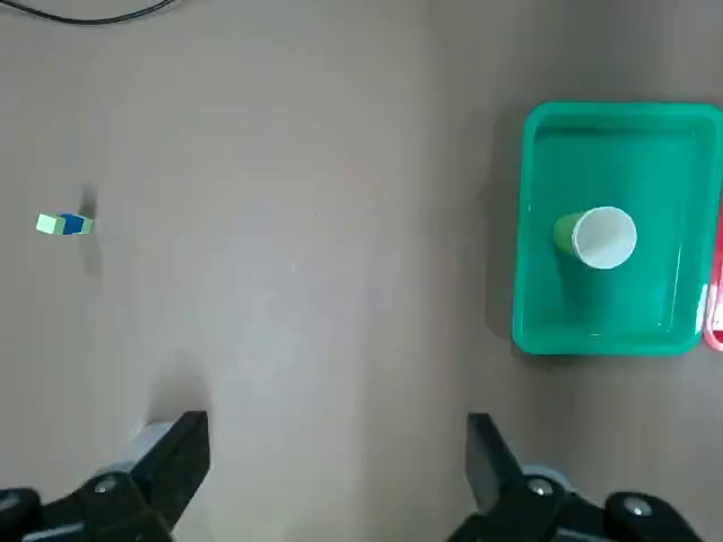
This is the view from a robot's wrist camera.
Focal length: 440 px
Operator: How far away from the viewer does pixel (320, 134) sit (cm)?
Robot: roughly 59 cm
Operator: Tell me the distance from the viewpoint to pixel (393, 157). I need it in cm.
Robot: roughly 59 cm
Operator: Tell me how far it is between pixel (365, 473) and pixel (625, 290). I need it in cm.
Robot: roughly 46 cm
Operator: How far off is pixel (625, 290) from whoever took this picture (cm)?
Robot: roughly 61 cm
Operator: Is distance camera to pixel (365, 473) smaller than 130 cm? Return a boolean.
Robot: true
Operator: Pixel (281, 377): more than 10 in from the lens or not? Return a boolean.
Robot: true
